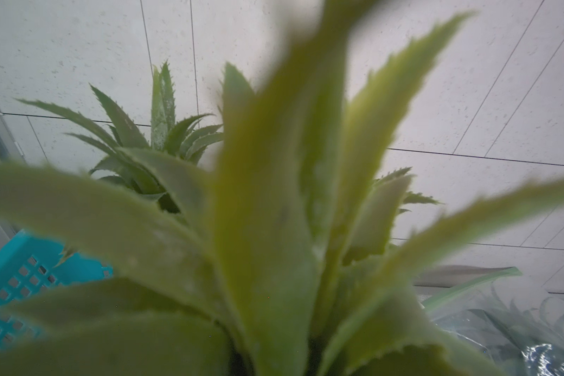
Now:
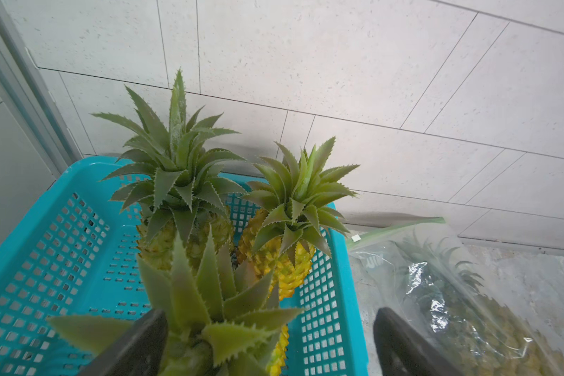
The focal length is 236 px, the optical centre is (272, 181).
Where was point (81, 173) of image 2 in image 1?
[38, 242]
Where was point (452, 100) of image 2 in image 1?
[518, 110]
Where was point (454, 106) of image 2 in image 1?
[522, 118]
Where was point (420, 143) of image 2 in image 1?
[479, 170]
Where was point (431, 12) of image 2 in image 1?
out of view
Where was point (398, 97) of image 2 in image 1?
[448, 113]
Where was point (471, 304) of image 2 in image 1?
out of view
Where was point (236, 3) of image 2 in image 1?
[240, 13]
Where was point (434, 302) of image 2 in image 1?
out of view
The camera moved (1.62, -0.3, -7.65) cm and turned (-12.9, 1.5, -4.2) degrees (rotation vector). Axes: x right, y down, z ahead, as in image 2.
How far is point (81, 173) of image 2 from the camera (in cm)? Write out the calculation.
In image 1: (38, 242)
Lens distortion: small
Corrected for the turn = (38, 242) rotated by (12.9, -1.5, 4.2) degrees = (29, 171)
Shift in x = 29 - 81 = -52 px
Pixels from centre = 29 - 272 = -243 px
Depth = (focal length * move right - pixels from centre * move ahead) / shift = (236 * 1.62 - (-243) * (-7.65)) / (-52) = (382.32 - 1858.95) / (-52) = -1476.63 / (-52) = 28.4 cm
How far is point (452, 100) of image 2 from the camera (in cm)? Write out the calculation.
In image 1: (518, 110)
Lens distortion: small
Corrected for the turn = (518, 110) rotated by (12.9, -1.5, 4.2) degrees = (533, 70)
Shift in x = 533 - 452 = 81 px
Pixels from centre = 533 - 272 = 261 px
Depth = (focal length * move right - pixels from centre * move ahead) / shift = (236 * 1.62 - 261 * (-7.65)) / 81 = (382.32 - (-1996.65)) / 81 = 2378.97 / 81 = 29.4 cm
